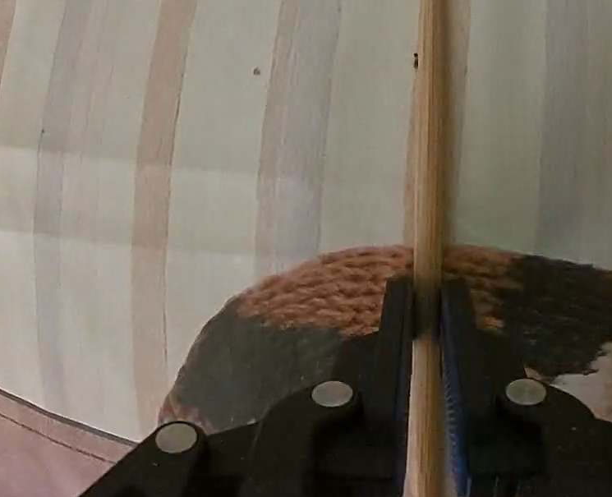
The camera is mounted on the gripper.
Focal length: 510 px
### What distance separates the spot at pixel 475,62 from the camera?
5 in

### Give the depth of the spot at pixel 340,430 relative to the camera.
3 in

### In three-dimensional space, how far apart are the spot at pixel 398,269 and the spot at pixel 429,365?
1 in

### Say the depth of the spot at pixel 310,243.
6 in

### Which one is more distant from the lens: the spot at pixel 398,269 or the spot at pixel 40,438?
The spot at pixel 40,438

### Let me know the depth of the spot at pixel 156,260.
6 in

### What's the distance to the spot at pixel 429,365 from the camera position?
5 in

